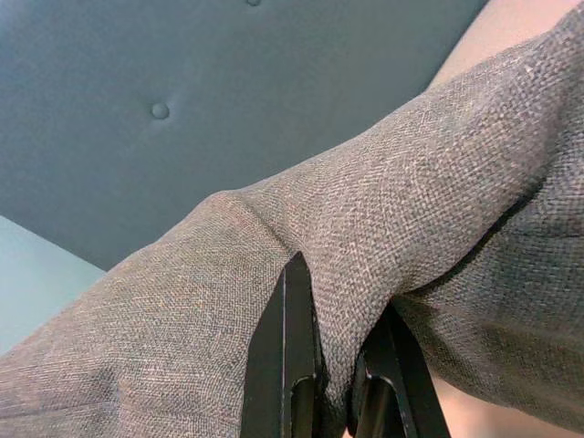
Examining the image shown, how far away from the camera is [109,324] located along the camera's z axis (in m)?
0.115

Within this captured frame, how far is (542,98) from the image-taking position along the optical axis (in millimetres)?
61

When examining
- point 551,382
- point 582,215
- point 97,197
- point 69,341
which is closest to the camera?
point 582,215

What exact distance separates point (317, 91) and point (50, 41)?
37.3 cm

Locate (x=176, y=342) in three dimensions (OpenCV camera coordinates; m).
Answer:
(-0.032, 0.036, 0.102)

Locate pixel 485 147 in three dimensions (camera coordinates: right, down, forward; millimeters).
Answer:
(33, -12, 63)

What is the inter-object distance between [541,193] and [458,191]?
1.5cm

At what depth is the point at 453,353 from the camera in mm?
100

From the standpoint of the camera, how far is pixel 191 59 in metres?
0.529

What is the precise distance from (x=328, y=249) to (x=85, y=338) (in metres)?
0.089

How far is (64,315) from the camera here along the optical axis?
13.4cm

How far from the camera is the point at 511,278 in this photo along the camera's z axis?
7.3cm

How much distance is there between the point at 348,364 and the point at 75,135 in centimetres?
51.5

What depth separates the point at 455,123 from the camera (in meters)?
0.069

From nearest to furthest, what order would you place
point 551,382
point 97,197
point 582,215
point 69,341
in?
point 582,215, point 551,382, point 69,341, point 97,197

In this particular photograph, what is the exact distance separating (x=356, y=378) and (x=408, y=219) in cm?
3.3

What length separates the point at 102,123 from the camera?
48.7cm

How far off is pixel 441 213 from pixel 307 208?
5.0 centimetres

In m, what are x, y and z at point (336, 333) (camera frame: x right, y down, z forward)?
(0.009, 0.023, 0.072)

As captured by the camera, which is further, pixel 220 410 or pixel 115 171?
pixel 115 171

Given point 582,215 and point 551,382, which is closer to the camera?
point 582,215

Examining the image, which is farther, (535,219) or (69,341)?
(69,341)

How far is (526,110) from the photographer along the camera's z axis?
0.061 metres
